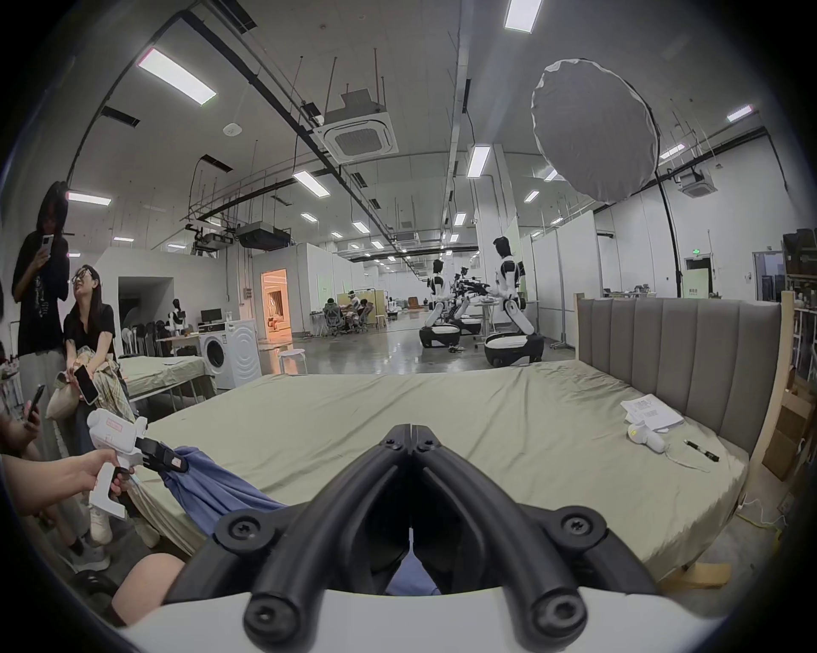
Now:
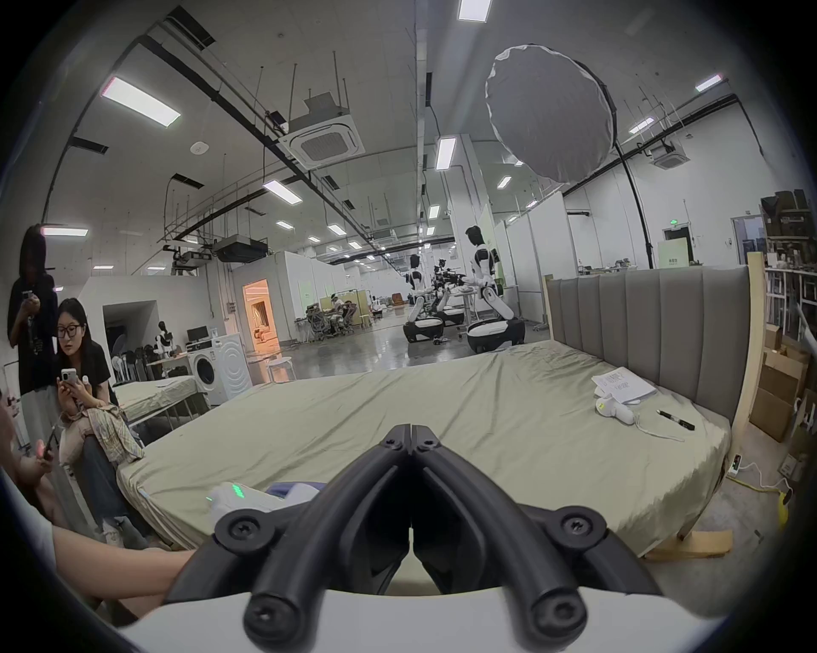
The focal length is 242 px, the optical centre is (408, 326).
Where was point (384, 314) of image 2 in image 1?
[399, 316]
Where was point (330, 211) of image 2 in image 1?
[356, 207]
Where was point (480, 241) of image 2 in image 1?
[507, 253]
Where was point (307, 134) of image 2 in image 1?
[342, 127]
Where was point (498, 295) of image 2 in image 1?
[520, 309]
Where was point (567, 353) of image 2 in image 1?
[594, 375]
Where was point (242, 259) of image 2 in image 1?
[264, 246]
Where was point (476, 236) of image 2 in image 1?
[504, 247]
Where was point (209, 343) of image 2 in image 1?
[222, 326]
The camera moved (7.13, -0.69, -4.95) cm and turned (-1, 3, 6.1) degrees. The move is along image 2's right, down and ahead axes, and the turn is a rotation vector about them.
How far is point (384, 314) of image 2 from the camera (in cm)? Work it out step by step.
Match in image 1: (399, 316)
Lens distortion: small
Without the rotation = (399, 316) rotated by (1, -3, -6.1) degrees = (385, 313)
Shift in x = 385 − 384 = 1 px, too small to triangulate
Estimated depth ≈ 828.0 cm
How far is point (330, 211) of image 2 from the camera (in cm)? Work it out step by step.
Match in image 1: (356, 207)
Lens distortion: too large to triangulate
Estimated depth ≈ 769.2 cm
